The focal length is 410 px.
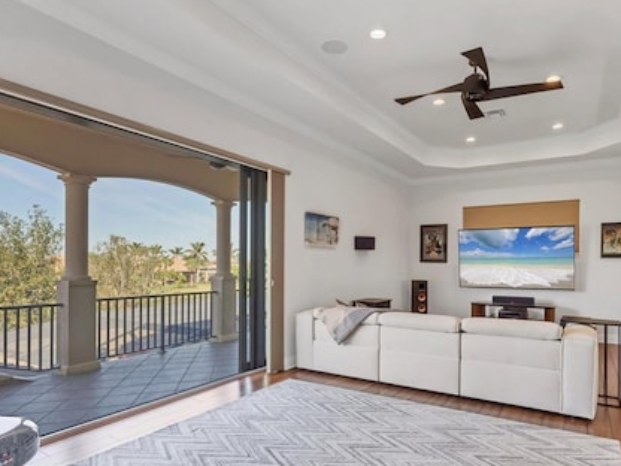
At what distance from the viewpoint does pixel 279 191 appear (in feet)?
15.9

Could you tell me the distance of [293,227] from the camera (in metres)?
5.02

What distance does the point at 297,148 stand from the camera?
513cm

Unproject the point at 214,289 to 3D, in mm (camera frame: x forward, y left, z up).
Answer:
(6862, 1547, -933)

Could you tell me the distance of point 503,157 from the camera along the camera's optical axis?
647cm

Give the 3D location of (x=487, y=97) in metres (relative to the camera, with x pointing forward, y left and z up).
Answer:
(3.60, -1.60, 1.21)

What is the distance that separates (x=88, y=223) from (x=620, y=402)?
19.2 ft

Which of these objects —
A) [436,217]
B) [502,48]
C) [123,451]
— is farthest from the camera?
[436,217]

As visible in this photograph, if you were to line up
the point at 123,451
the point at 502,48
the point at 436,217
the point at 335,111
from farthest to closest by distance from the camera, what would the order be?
the point at 436,217 → the point at 335,111 → the point at 502,48 → the point at 123,451

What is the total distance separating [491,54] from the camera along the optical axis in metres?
3.62

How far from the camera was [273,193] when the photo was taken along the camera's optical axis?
4802 millimetres

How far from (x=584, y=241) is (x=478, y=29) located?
184 inches

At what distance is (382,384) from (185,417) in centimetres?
190

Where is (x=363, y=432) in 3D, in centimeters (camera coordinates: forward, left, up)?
(292, -40, -147)

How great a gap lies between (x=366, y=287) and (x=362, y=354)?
2411 millimetres

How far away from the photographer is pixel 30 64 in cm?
280

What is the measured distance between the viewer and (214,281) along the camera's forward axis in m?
6.88

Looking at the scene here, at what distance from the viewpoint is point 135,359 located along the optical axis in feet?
18.0

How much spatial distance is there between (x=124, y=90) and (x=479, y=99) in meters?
2.93

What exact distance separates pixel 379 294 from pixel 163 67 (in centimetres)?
483

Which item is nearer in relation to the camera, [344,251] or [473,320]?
[473,320]

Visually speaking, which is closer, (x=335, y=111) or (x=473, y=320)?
(x=473, y=320)

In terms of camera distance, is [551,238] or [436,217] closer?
[551,238]
